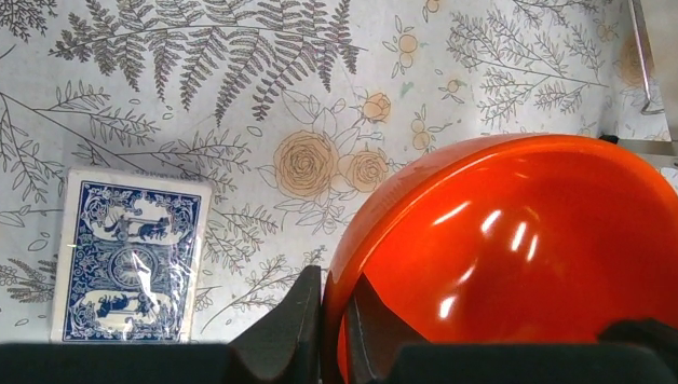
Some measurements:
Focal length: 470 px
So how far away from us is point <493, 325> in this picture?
166 mm
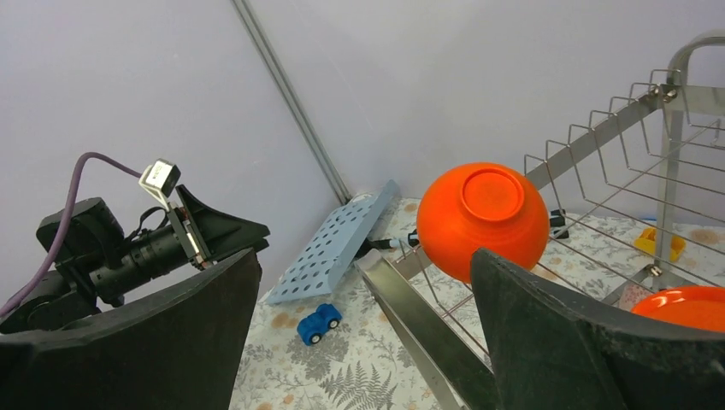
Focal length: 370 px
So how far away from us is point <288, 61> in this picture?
956 mm
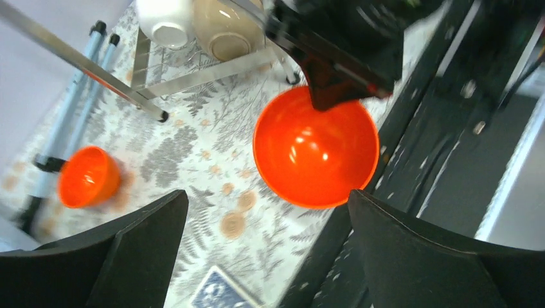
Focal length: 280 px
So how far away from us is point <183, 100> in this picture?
529 mm
